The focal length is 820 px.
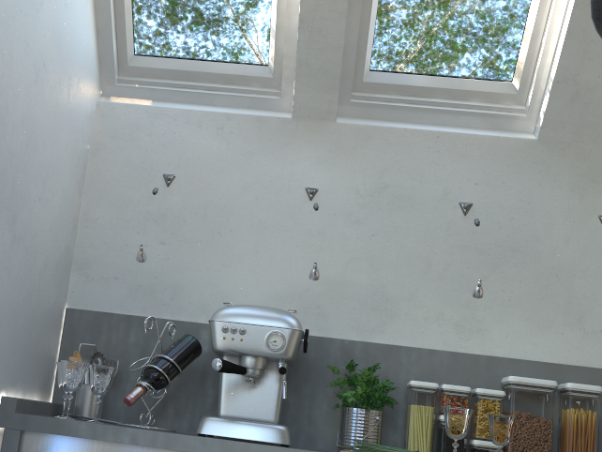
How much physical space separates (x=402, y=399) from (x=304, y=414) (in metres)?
0.38

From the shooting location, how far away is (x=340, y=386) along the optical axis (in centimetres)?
297

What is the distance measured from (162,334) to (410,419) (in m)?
0.94

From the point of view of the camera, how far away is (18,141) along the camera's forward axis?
2.55 m

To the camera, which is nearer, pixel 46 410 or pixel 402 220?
pixel 46 410

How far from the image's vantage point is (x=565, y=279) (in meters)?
3.24

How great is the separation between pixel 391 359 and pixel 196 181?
1.04m

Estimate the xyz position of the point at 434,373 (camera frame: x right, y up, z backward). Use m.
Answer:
(0.50, -0.56, -3.13)

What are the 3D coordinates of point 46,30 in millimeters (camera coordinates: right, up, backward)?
(-848, 656, -2731)

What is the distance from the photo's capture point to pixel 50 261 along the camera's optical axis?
2.95 meters

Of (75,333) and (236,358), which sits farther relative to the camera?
(75,333)

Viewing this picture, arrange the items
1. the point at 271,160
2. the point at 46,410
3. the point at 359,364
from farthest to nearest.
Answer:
the point at 271,160 → the point at 359,364 → the point at 46,410

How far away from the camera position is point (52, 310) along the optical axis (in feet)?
9.95

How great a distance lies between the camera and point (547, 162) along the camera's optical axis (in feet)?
11.0

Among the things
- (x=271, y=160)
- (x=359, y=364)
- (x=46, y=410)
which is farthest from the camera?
(x=271, y=160)

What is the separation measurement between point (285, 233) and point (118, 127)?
0.83 m

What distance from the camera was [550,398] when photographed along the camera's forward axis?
299 cm

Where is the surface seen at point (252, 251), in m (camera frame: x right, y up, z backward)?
(-0.19, -0.10, -3.26)

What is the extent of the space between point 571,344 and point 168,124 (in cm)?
180

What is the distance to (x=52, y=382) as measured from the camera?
122 inches

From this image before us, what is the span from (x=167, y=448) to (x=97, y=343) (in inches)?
30.6

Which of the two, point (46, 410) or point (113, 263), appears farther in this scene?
point (113, 263)

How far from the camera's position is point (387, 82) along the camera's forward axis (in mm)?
3443
